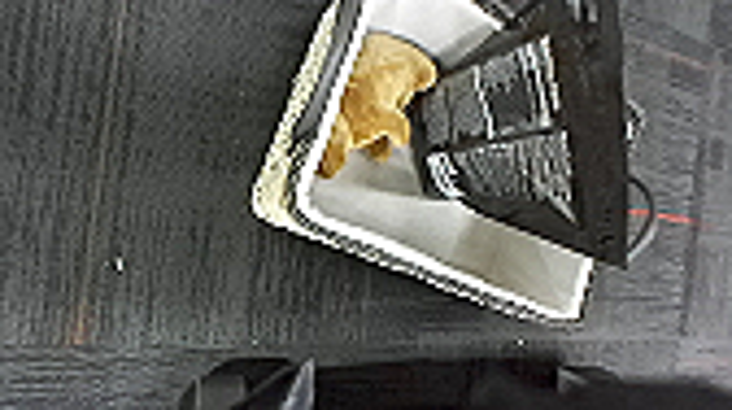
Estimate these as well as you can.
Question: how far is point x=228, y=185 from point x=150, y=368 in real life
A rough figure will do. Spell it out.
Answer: Twenty-three centimetres.

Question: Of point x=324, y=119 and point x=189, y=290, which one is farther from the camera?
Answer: Point x=189, y=290.

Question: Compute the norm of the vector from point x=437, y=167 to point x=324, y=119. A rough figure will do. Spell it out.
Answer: Twenty-two centimetres.

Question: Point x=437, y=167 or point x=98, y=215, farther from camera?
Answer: Point x=437, y=167.

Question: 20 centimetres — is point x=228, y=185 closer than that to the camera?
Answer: Nope.

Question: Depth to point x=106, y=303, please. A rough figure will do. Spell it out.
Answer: Forty-three centimetres.

